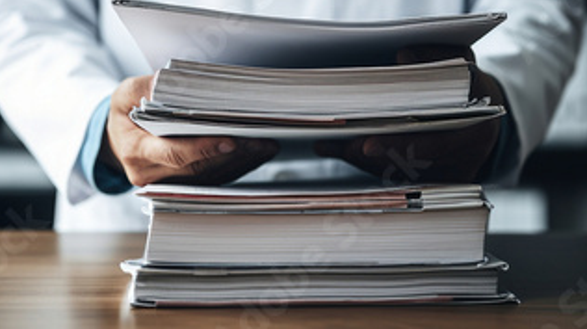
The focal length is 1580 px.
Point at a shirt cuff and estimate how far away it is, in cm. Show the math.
Pixel: (91, 155)
Edges: (97, 106), (106, 192)
Size in pixels = sqrt((106 - 97)**2 + (192 - 106)**2) = 86 px
Real size ~ 9.2 cm
Distance from the camera = focal length * real size / size in pixels = 1580 * 9.2 / 86 = 169.0 cm
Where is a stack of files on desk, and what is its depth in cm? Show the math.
Pixel: (316, 248)
Edges: (123, 263), (502, 263)
Size in pixels = 502 - 123 = 379 px
Real size ~ 32.4 cm
Distance from the camera = focal length * real size / size in pixels = 1580 * 32.4 / 379 = 135.1 cm
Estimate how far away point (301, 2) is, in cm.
196.6
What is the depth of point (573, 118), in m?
2.831
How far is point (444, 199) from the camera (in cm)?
135.4
